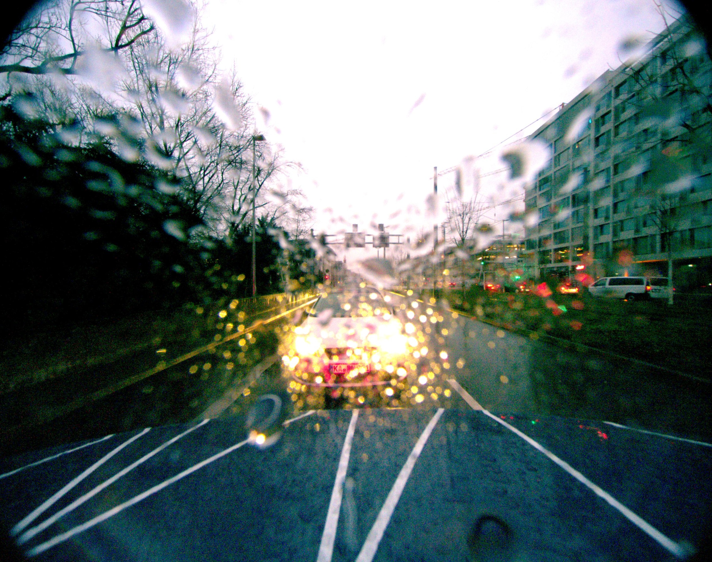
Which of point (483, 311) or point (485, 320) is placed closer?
point (485, 320)

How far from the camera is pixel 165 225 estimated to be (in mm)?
9502

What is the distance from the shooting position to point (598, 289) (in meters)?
19.7

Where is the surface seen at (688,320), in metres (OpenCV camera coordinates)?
(11.31, 1.27, 8.55)

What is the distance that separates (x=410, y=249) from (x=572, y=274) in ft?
83.4

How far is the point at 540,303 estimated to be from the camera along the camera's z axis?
15.0 meters

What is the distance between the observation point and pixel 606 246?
125ft

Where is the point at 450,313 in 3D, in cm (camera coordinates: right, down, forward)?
(445, 140, 1196)

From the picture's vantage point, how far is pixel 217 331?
8.12 meters

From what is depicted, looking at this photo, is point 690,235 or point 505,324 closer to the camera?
point 505,324

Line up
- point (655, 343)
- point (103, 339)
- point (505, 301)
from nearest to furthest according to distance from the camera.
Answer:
point (103, 339) < point (655, 343) < point (505, 301)

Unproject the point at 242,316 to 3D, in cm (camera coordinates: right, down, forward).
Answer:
(-455, 130, 991)

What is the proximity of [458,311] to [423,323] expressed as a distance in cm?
315

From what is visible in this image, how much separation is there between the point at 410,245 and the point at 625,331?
2253 centimetres

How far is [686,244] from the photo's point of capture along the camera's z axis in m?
28.7

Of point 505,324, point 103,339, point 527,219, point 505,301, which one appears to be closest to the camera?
point 103,339

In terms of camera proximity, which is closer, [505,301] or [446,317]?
[446,317]

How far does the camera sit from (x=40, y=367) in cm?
363

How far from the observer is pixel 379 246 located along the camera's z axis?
2906 cm

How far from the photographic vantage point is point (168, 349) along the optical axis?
19.8 feet

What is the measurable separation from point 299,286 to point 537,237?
54354 mm

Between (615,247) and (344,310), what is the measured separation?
162 feet

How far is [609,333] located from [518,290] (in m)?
27.2
